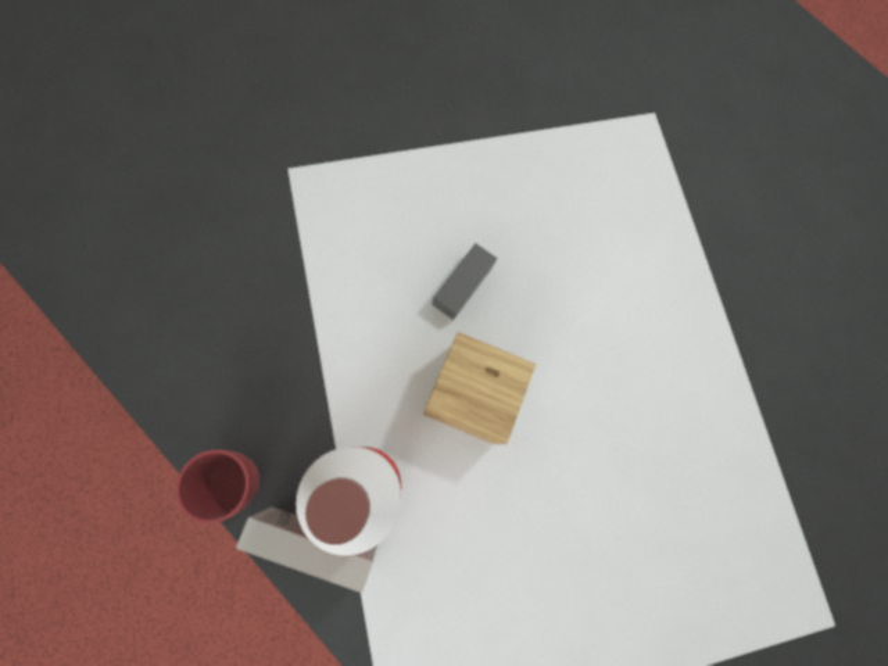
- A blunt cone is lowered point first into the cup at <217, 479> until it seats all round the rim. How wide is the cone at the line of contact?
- Approx. 1.8 inches.
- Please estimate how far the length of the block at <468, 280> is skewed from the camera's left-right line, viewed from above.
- Approx. 54°.
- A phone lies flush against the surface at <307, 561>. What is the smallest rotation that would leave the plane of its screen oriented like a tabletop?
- Approx. 0°.
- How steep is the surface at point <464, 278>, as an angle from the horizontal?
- Approx. 0°.
